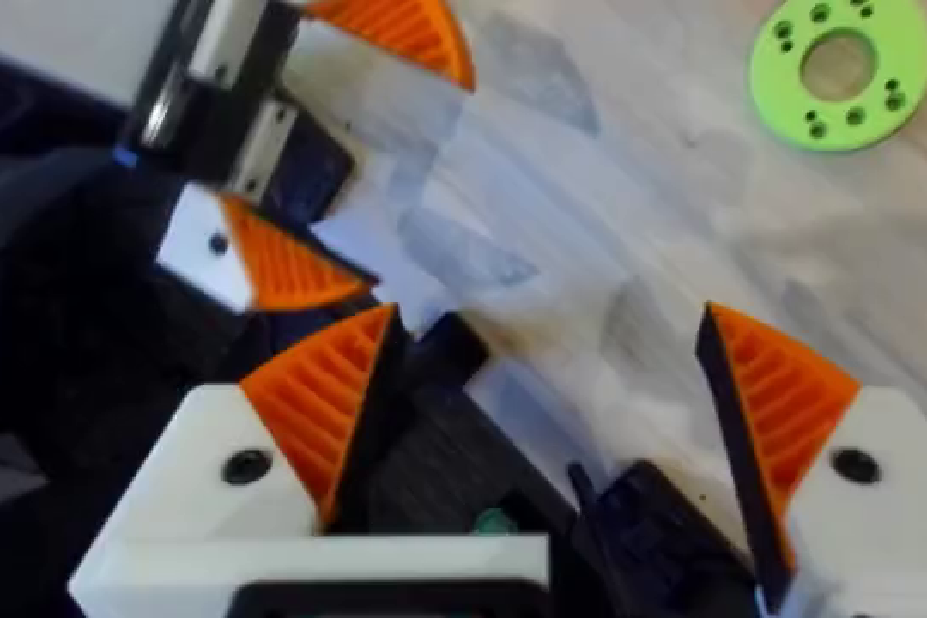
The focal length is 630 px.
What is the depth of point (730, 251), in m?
0.384
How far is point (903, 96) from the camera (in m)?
0.324
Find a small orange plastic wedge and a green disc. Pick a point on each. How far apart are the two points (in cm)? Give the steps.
Small orange plastic wedge: at (299, 282), depth ≈ 27.9 cm
Green disc: at (826, 126), depth ≈ 34.1 cm
Offset in the image plane ≈ 27.6 cm
Depth offset = 34.1 − 27.9 = 6.2 cm
Total distance = √(offset in the image plane² + depth offset²) = √(27.6² + 6.2²) = 28.3 cm
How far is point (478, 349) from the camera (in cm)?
44.9
